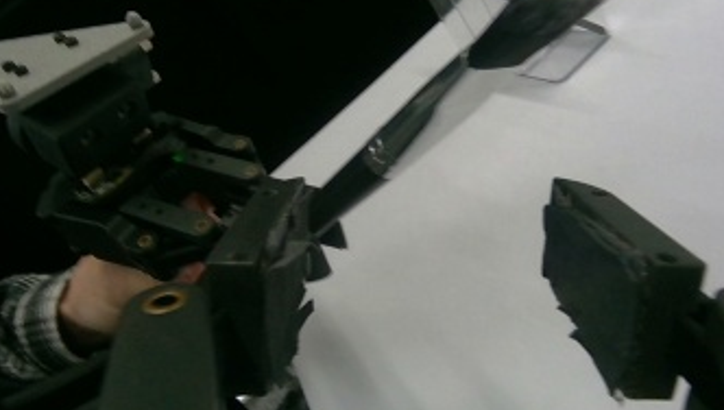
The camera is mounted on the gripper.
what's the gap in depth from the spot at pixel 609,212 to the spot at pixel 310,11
75.6 cm
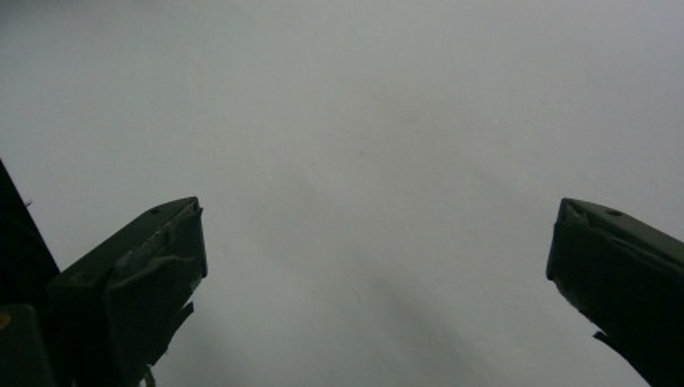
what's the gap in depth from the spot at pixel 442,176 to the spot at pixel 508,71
3.1 cm
